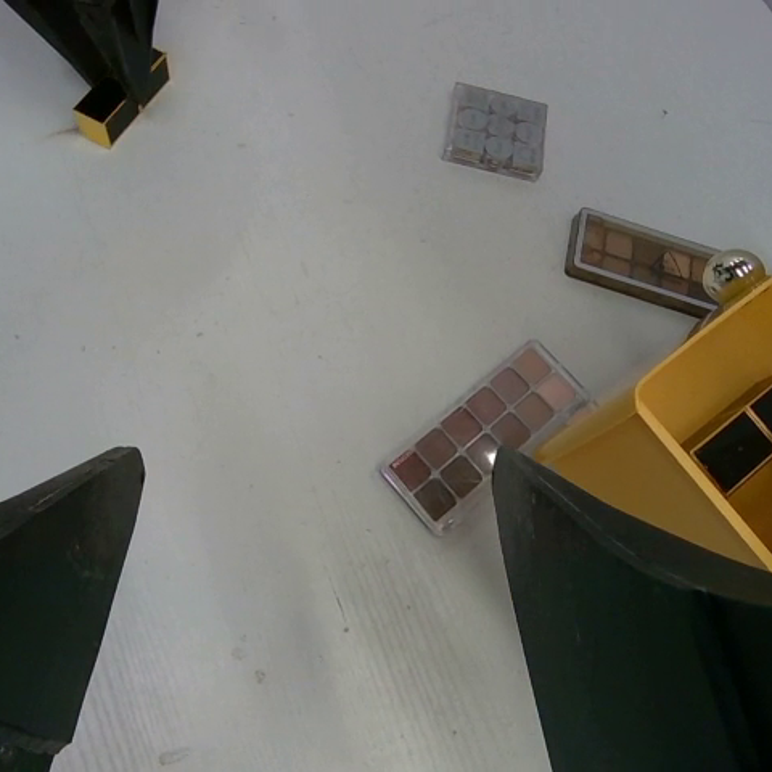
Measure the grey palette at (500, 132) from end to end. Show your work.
Real span ≈ 6.8 cm
Edges: (451, 121), (543, 143)
Apparent span = √((543 - 451)² + (143 - 121)²) = 95 px
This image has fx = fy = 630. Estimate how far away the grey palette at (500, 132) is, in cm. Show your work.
Distance = focal length × real span / apparent span = 630 × 6.8 / 95 = 45.1 cm
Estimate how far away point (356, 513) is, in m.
0.34
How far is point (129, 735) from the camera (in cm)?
29.4
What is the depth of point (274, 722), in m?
0.30
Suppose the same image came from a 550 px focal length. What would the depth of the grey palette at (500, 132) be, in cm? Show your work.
Distance = focal length × real span / apparent span = 550 × 6.8 / 95 = 39.4 cm
